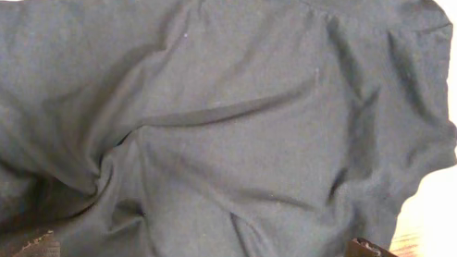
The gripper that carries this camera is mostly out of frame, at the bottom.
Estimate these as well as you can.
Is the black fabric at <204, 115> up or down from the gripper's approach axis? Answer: Down.
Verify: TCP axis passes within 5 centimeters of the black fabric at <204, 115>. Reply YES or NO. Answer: YES.
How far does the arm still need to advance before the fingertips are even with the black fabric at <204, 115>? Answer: 0.196 meters.
